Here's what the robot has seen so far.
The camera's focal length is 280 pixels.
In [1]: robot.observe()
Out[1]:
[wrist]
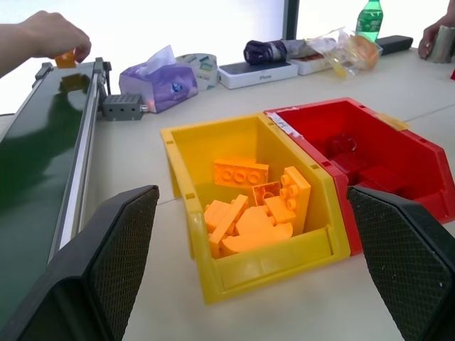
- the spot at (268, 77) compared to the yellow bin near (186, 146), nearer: the yellow bin near (186, 146)
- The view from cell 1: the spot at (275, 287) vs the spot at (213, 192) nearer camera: the spot at (275, 287)
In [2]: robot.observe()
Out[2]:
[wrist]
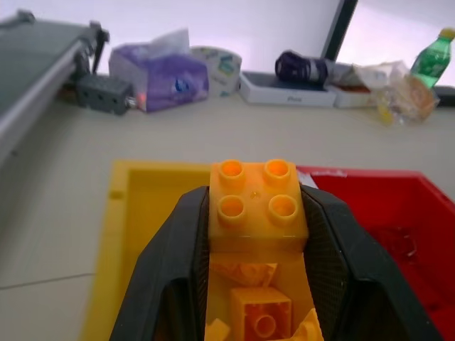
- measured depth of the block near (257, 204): 90 mm
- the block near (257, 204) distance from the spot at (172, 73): 349 mm
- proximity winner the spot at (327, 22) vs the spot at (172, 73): the spot at (172, 73)
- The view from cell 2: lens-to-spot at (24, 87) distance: 241 mm
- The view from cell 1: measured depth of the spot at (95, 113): 385 mm
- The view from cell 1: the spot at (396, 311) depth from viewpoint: 75 mm
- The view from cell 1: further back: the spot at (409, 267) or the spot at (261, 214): the spot at (261, 214)
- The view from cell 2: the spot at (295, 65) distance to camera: 509 mm
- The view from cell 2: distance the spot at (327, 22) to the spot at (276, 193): 820 mm
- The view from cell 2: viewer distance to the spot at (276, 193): 92 mm
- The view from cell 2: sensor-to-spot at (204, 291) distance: 71 mm
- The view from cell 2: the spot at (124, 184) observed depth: 157 mm
